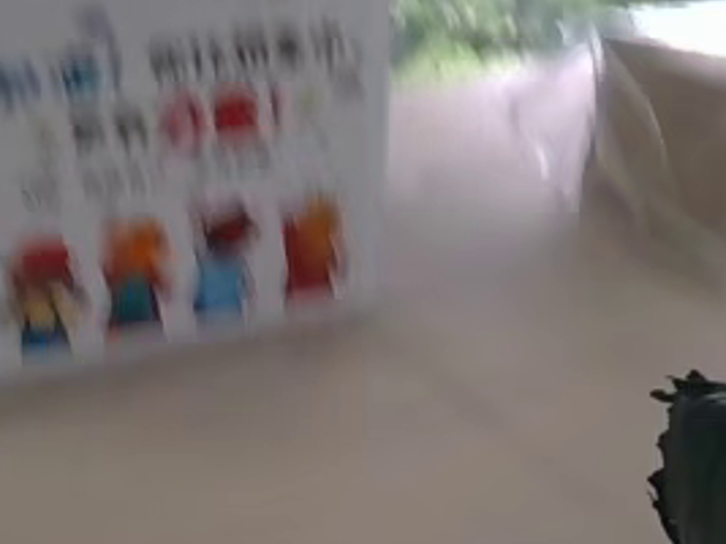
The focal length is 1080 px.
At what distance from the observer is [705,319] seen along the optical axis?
40.4cm

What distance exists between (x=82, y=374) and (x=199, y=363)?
0.127 feet

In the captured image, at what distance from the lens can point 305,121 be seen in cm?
35.3

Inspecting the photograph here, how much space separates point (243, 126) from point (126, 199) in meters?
0.044

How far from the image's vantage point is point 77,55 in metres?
0.321

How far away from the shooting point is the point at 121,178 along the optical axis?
33.4 centimetres

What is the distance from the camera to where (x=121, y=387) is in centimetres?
34.0

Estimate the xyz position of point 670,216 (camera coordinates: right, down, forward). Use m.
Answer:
(0.125, -0.022, 0.472)

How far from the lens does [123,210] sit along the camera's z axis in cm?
33.7

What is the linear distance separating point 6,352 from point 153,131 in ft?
0.278

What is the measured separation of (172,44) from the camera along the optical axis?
332 mm

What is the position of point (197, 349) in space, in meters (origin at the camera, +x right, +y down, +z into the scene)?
(-0.057, 0.027, 0.365)

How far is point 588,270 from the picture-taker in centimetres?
44.1

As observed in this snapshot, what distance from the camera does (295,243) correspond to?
1.193 feet

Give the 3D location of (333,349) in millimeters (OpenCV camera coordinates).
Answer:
(-11, 27, 371)
